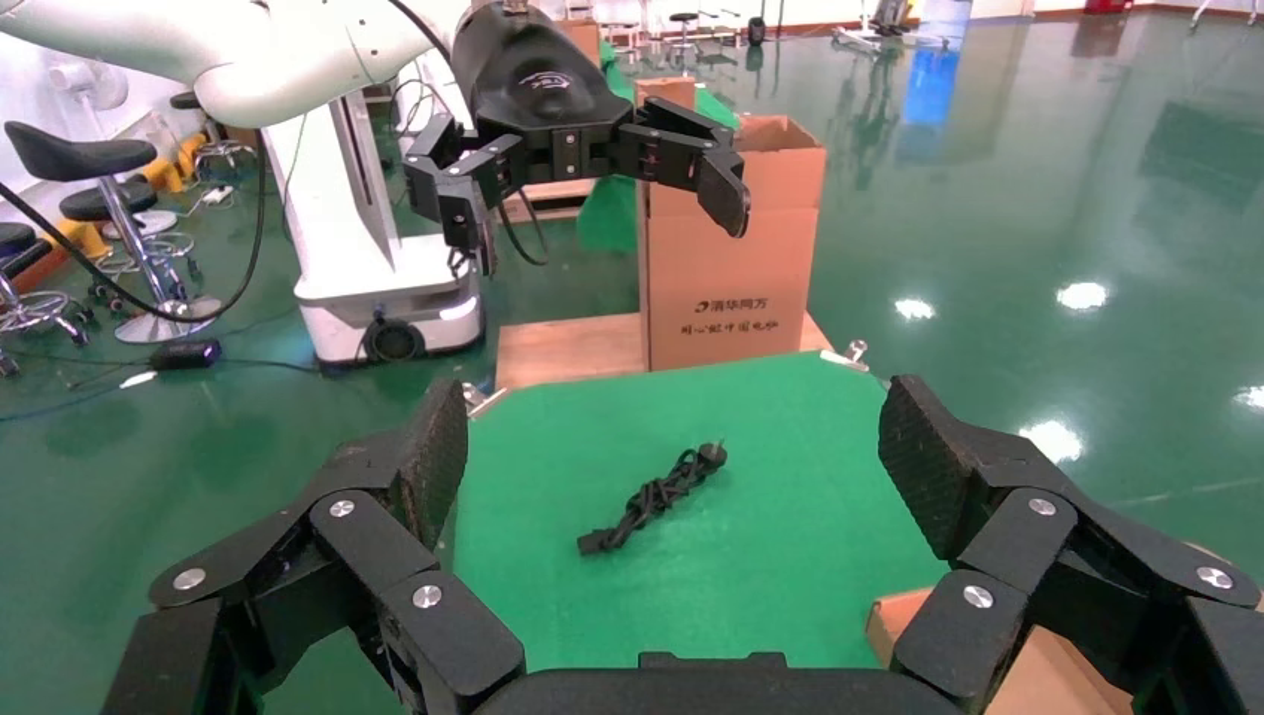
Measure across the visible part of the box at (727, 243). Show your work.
Actual size ≈ 39.4 cm
Endpoints: (640, 243), (813, 243)
Size in pixels = 813 - 640 = 173 px
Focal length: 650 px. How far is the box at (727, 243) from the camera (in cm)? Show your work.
Distance from the camera = focal length · actual size / size in pixels = 650 · 39.4 / 173 = 148.0 cm
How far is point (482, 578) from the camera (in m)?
0.68
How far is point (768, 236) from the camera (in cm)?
146.3
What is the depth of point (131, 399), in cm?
228.6
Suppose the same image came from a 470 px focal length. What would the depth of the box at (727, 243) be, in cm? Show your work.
Distance from the camera = focal length · actual size / size in pixels = 470 · 39.4 / 173 = 107.0 cm
